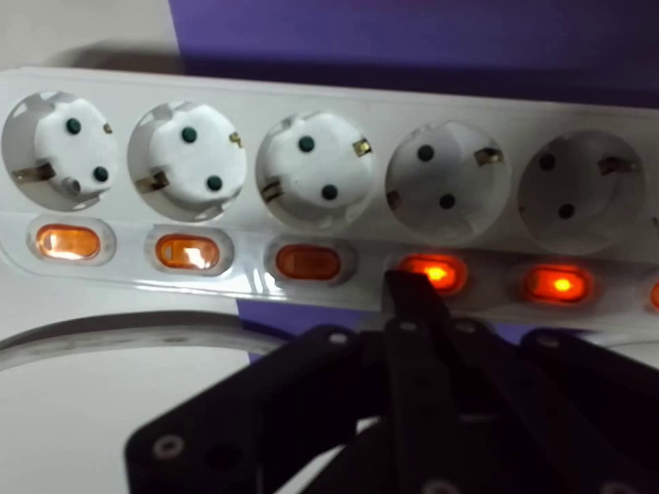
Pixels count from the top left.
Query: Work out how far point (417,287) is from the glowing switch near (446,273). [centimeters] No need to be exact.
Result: I'd say 2 centimeters.
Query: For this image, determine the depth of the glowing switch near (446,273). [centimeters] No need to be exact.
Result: 17 centimeters or so.
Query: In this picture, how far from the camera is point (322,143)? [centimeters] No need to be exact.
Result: Roughly 18 centimeters from the viewpoint.
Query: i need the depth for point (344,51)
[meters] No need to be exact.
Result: 0.19 meters, roughly.
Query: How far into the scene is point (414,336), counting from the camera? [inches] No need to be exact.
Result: It's 5 inches away.
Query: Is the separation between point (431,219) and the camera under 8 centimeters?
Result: no
